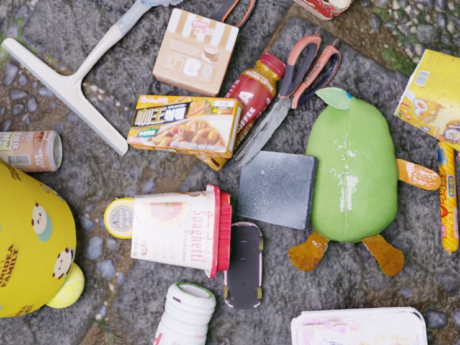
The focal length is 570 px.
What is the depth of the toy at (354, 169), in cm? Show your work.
Edges: (341, 88), (309, 271)
True span parallel to the image plane ≈ 24.8 cm
Apparent span = √((341 - 309)² + (271 - 88)²) = 186 px
Distance = focal length × true span / apparent span = 570 × 24.8 / 186 = 76.0 cm
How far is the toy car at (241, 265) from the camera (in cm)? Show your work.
Edges: (244, 221), (242, 308)
True span parallel to the image plane ≈ 12.0 cm
Apparent span = √((244 - 242)² + (308 - 221)²) = 87 px
Distance = focal length × true span / apparent span = 570 × 12.0 / 87 = 78.6 cm
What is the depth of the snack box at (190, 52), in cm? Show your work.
Edges: (206, 17), (182, 89)
True span parallel to the image plane ≈ 10.5 cm
Apparent span = √((206 - 182)² + (89 - 17)²) = 76 px
Distance = focal length × true span / apparent span = 570 × 10.5 / 76 = 78.8 cm
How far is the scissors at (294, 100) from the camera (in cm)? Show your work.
Edges: (313, 34), (241, 167)
True span parallel to the image plane ≈ 20.5 cm
Apparent span = √((313 - 241)² + (167 - 34)²) = 151 px
Distance = focal length × true span / apparent span = 570 × 20.5 / 151 = 77.4 cm
